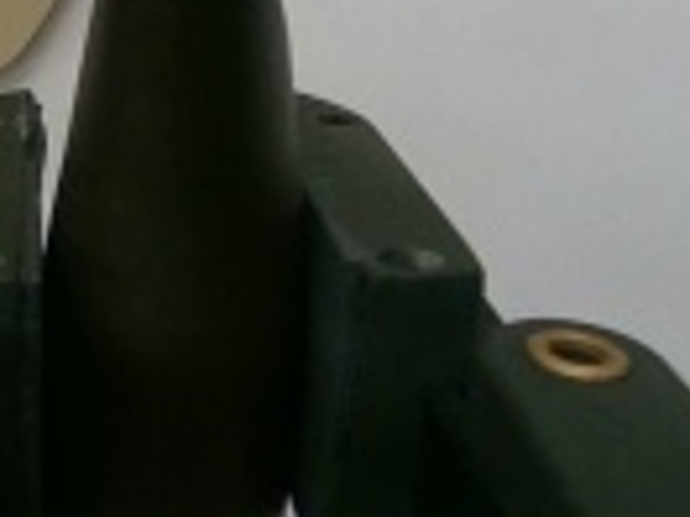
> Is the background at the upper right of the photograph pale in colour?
Yes, it is pale.
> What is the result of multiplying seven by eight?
Fifty-six
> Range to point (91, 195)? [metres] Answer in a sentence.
The scene depth at point (91, 195) is 0.081 meters.
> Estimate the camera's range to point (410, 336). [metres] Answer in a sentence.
Along the camera's viewing axis, point (410, 336) is 0.079 meters out.
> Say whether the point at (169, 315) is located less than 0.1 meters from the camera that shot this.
yep
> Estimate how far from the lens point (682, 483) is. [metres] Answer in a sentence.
Point (682, 483) is at a depth of 0.069 meters.
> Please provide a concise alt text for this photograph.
A dark, tapered object stands between dark gripper parts against a pale background.
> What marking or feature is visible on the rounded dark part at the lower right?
It bears a brass-coloured ring around a dark hole.
